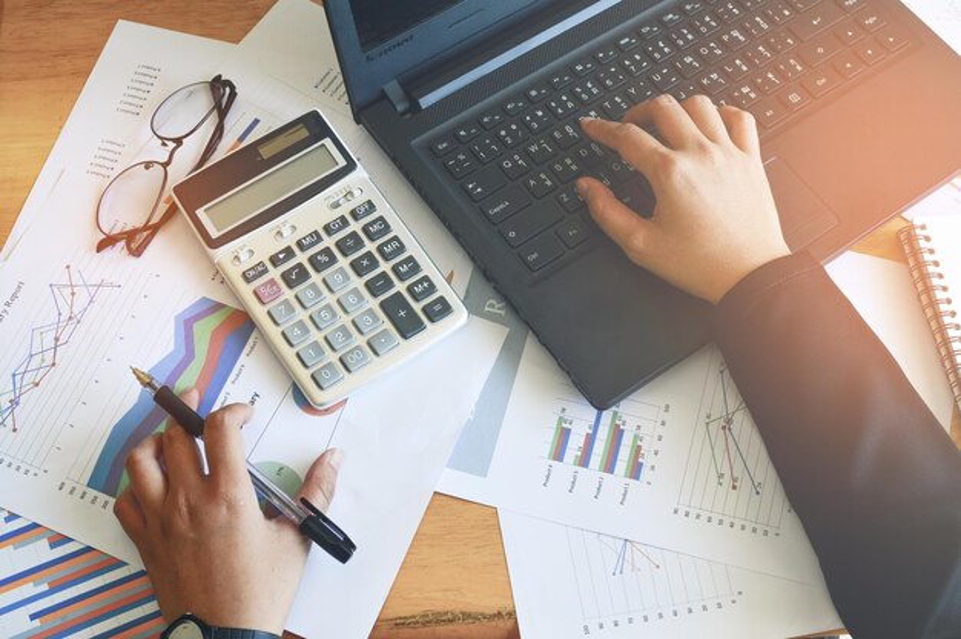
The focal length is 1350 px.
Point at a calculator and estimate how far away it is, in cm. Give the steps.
Location: (318, 258)
Opposite edges: (232, 154), (404, 360)
Size in pixels = sqrt((404 - 232)**2 + (360 - 154)**2) = 268 px
True size ~ 15.4 cm
Depth = focal length * true size / size in pixels = 1350 * 15.4 / 268 = 77.6 cm
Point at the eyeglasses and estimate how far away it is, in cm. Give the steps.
Location: (152, 175)
Opposite edges: (99, 252), (220, 77)
Size in pixels = sqrt((220 - 99)**2 + (252 - 77)**2) = 213 px
True size ~ 13.0 cm
Depth = focal length * true size / size in pixels = 1350 * 13.0 / 213 = 82.4 cm
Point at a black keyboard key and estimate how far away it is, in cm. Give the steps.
Location: (530, 223)
Opposite edges: (504, 237), (558, 209)
Size in pixels = sqrt((558 - 504)**2 + (237 - 209)**2) = 61 px
True size ~ 3.5 cm
Depth = focal length * true size / size in pixels = 1350 * 3.5 / 61 = 77.5 cm
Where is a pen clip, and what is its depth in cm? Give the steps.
Location: (326, 533)
Opposite edges: (301, 498), (349, 558)
Size in pixels = sqrt((349 - 301)**2 + (558 - 498)**2) = 77 px
True size ~ 4.0 cm
Depth = focal length * true size / size in pixels = 1350 * 4.0 / 77 = 70.1 cm
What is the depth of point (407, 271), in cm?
77.1
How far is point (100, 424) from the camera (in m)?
0.76
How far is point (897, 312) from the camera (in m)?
0.79
